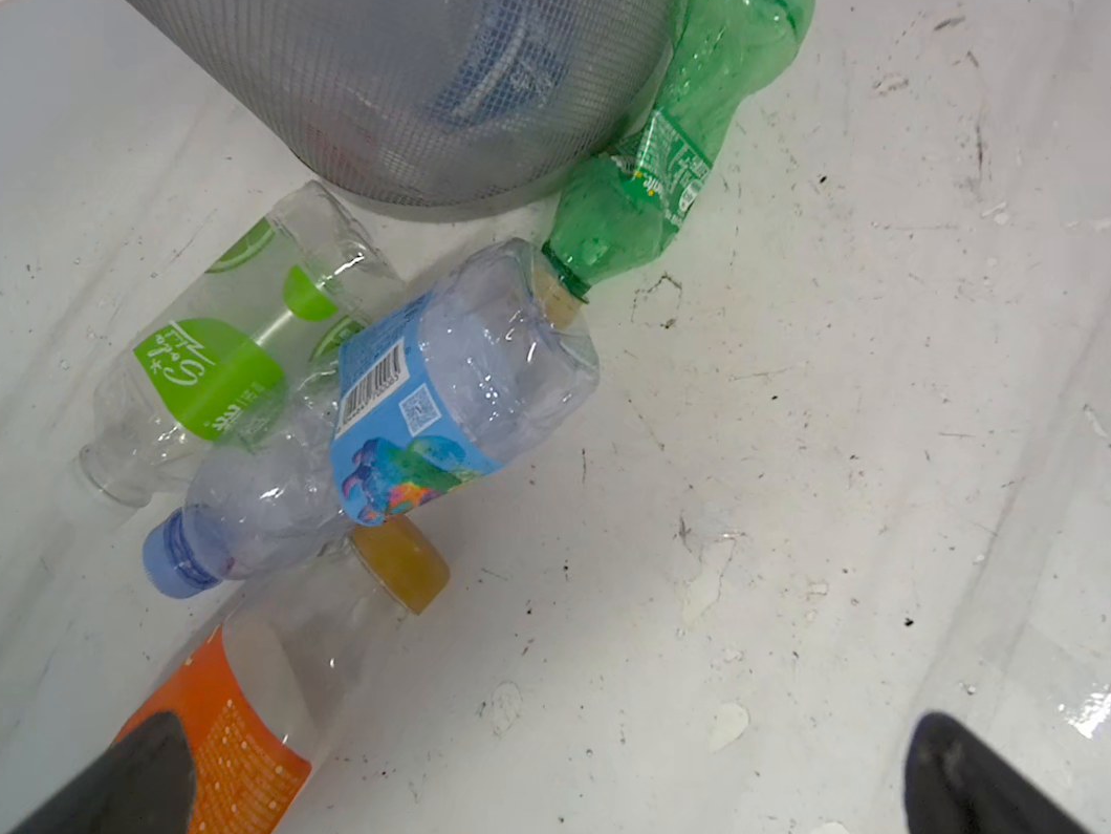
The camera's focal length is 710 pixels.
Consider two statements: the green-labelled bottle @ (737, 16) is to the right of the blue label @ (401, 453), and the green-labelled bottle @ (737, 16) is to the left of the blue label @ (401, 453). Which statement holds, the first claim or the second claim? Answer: the first claim
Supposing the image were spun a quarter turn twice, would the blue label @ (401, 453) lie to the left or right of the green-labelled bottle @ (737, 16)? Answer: right
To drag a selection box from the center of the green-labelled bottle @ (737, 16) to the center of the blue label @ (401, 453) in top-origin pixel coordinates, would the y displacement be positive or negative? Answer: positive
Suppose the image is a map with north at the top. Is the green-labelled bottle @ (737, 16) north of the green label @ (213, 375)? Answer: yes
